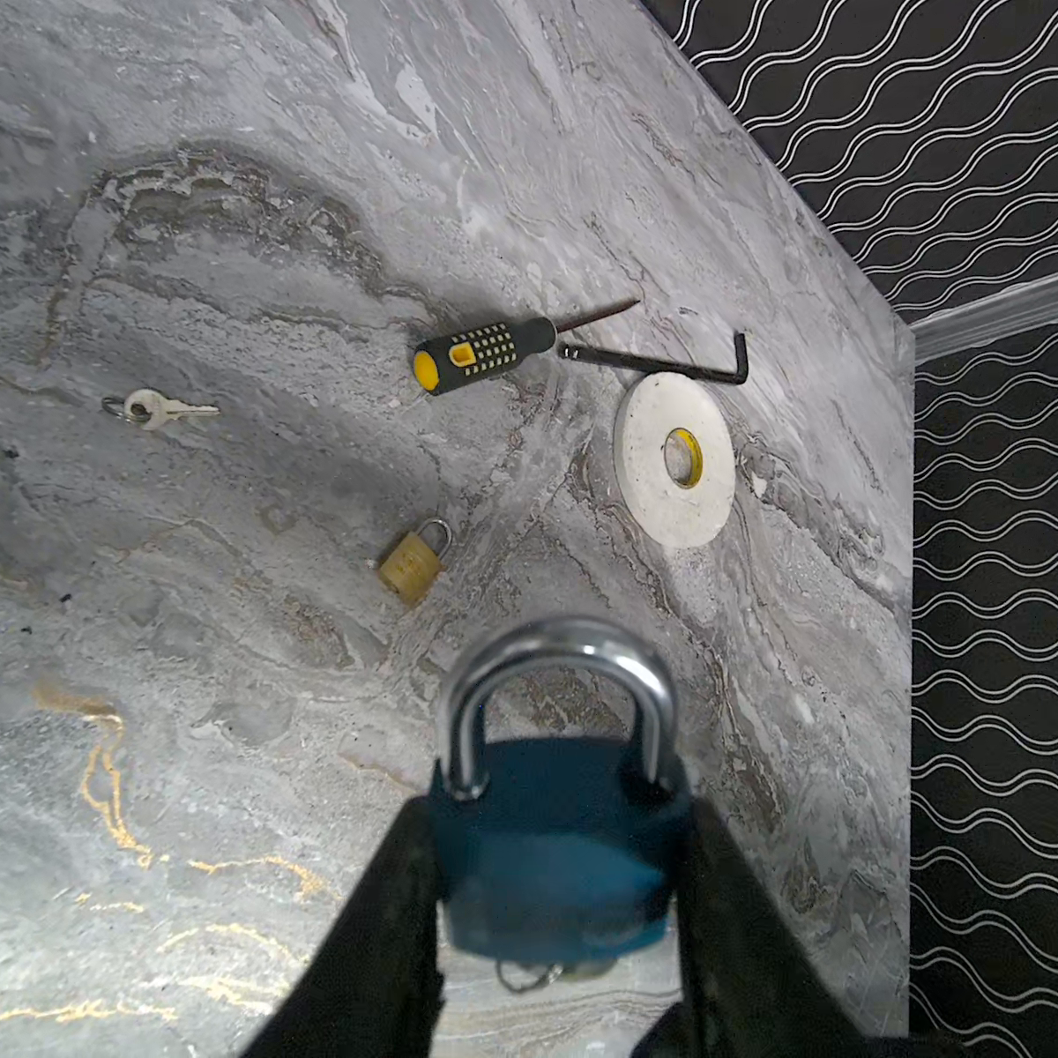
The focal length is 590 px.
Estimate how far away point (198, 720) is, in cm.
23.3
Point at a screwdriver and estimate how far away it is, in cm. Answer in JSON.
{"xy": [474, 354], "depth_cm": 30.3}
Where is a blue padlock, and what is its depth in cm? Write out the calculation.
Pixel: (556, 817)
Edge pixels: (430, 810), (685, 774)
Span in pixels = √((685 − 430)² + (810 − 774)²) = 258 px
True span ≈ 3.7 cm
Distance from the camera = focal length × true span / span in pixels = 590 × 3.7 / 258 = 8.5 cm
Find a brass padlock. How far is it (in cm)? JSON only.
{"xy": [410, 570], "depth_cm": 28.4}
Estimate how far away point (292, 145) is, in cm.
28.5
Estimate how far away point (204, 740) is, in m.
0.23
